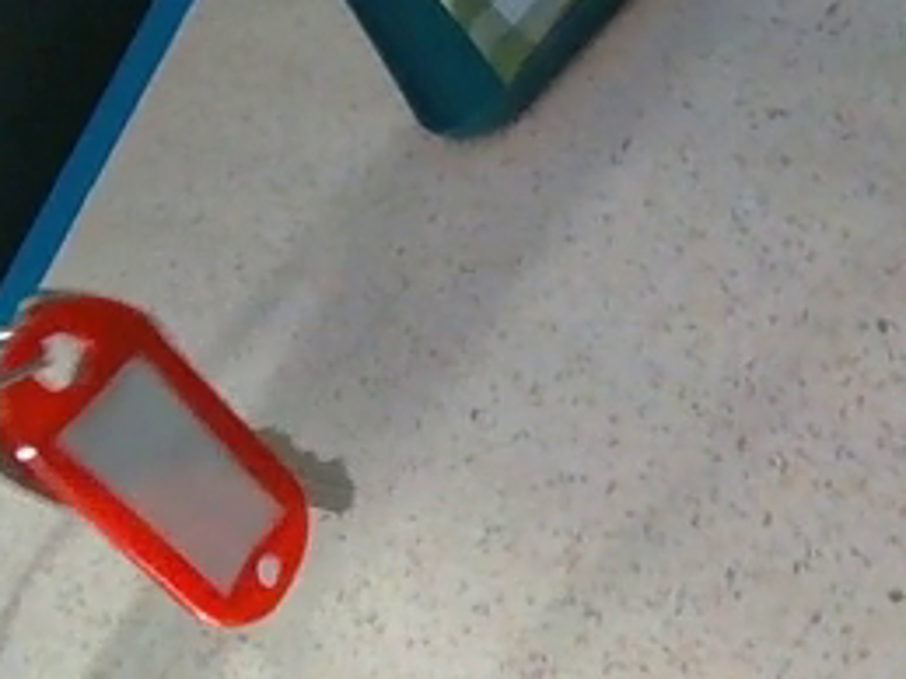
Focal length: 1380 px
<question>Which way should the red tag located at [131, 435] slide to reach the nearer side edge of the photo, right or left?
A) right
B) left</question>
<answer>B) left</answer>
<question>Which side of the image centre is crowded by the red tag located at [131, 435], left or right?
A) right
B) left</question>
<answer>B) left</answer>
